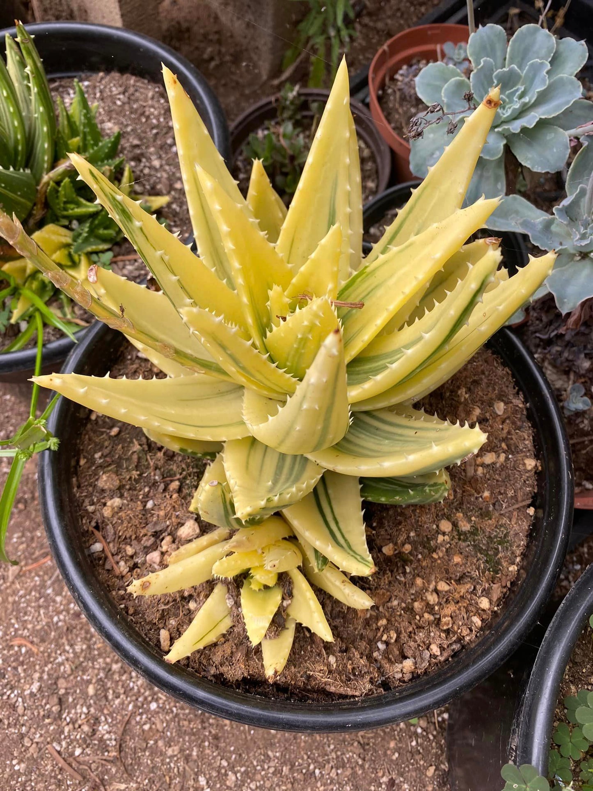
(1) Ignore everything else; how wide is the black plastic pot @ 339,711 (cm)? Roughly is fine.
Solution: 26 cm
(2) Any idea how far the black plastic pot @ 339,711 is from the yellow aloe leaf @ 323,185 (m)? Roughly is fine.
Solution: 0.25 m
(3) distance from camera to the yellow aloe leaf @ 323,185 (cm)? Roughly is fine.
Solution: 38 cm
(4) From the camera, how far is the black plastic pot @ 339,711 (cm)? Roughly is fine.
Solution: 39 cm
